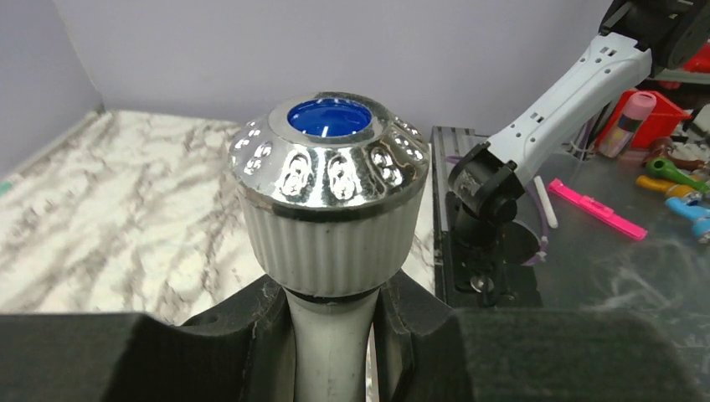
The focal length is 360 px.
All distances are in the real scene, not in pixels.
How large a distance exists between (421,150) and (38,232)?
669 mm

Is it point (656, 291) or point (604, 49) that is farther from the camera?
point (656, 291)

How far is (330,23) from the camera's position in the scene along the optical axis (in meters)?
0.666

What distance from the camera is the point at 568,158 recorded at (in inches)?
28.37

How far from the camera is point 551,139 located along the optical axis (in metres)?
0.431

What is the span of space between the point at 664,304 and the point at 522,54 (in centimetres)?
46.9

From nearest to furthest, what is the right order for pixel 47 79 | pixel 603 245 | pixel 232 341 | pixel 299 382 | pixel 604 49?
1. pixel 232 341
2. pixel 299 382
3. pixel 604 49
4. pixel 603 245
5. pixel 47 79

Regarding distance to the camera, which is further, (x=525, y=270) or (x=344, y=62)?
(x=344, y=62)

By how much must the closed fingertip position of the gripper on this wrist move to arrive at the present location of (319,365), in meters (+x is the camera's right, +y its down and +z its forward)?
(-0.002, 0.020, -0.062)

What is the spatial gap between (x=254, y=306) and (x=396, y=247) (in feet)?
0.127

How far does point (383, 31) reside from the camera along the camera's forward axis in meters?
0.667

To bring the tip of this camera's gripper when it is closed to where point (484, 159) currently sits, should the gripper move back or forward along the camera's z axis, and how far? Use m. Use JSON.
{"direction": "forward", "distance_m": 0.308}

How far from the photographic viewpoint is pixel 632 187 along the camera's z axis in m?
0.661

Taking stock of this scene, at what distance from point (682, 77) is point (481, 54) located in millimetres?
782

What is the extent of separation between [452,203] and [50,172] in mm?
698

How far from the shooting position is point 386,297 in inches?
3.56

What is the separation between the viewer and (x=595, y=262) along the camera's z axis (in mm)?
530

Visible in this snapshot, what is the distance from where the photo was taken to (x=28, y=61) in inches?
25.43

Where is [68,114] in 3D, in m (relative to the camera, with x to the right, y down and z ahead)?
(-0.598, -0.187, 0.737)

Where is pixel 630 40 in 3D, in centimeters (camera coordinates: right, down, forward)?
(30.4, -18.4, 40.1)

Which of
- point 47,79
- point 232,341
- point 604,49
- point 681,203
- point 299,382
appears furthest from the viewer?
point 47,79

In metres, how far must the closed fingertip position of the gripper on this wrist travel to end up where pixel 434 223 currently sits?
0.449

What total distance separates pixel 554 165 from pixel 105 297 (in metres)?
0.770

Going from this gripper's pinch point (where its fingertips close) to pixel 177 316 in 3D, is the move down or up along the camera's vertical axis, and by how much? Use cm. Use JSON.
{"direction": "down", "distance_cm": 11.7}

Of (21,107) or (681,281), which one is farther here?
(21,107)

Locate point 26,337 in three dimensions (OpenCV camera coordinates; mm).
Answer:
(-31, 12, 33)

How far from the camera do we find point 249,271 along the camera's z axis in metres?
0.493
